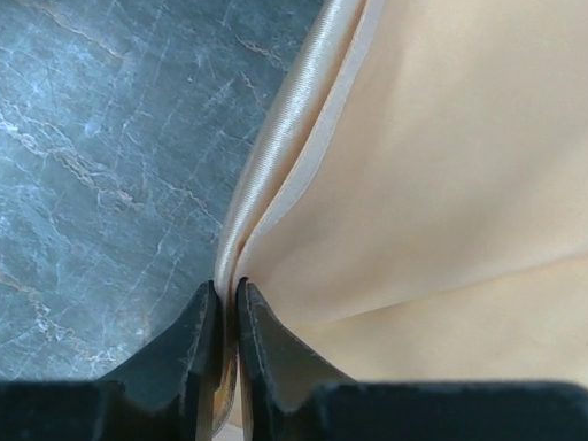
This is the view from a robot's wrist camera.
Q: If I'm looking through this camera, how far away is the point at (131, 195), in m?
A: It's 0.162m away.
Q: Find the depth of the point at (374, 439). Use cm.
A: Estimated at 3.2cm.
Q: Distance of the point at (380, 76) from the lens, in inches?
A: Maybe 6.6in.
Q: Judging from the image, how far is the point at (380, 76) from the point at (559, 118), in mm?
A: My estimate is 65mm.
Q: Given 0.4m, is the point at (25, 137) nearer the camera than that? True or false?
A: true
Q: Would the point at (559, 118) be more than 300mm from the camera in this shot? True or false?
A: false
